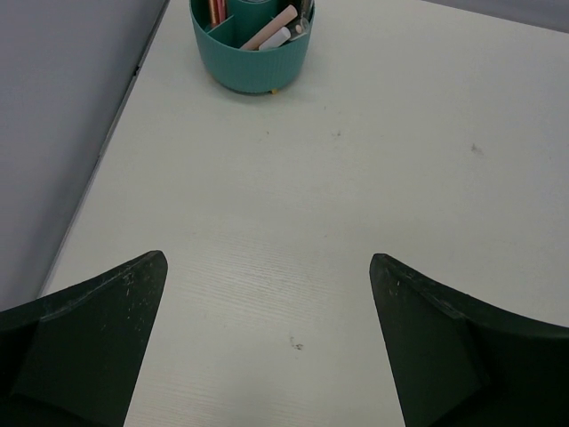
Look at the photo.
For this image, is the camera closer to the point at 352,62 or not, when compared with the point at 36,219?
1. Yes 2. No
2.
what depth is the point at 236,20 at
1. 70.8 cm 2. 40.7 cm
2.
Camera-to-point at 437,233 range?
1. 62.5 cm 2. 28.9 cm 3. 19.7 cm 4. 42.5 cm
4.
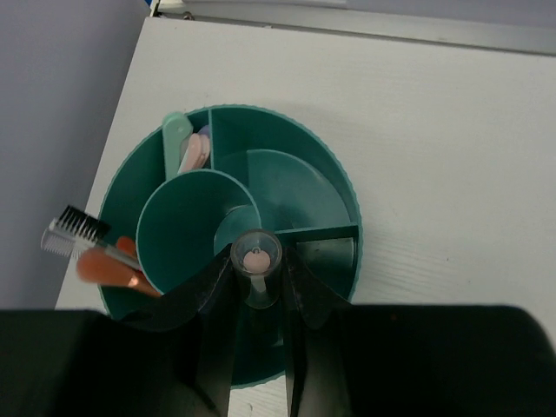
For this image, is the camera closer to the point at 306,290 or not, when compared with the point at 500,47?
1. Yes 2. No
1.
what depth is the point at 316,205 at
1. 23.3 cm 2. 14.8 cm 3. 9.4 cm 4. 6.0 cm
1.
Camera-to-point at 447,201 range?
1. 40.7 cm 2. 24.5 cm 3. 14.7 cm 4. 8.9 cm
2.
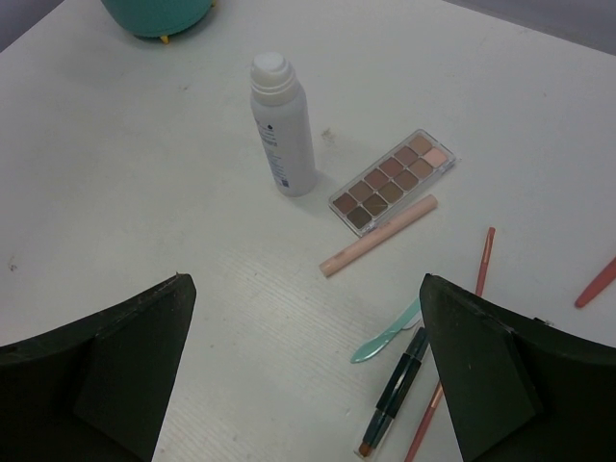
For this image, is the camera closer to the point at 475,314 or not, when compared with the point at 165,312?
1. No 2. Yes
2.
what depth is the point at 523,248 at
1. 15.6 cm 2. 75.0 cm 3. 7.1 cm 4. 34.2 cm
4.
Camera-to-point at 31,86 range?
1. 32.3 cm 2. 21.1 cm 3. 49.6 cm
3.
